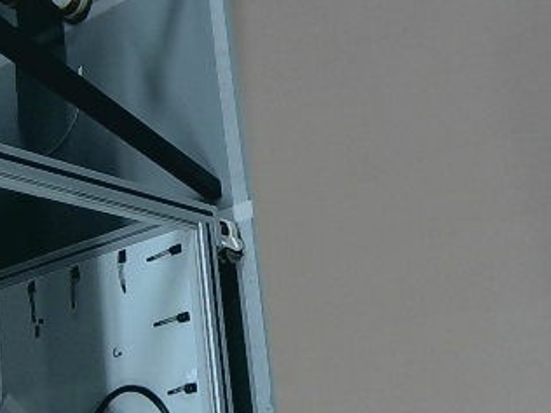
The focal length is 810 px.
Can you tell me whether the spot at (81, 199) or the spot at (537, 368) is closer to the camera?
The spot at (537, 368)
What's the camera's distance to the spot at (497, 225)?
0.476 m
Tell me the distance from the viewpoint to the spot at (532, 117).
0.483 m
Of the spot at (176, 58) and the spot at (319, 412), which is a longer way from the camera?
The spot at (176, 58)
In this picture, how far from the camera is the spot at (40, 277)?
1.652 m
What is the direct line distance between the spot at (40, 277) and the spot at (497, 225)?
1.323 m
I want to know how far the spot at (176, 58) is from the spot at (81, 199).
0.501 m
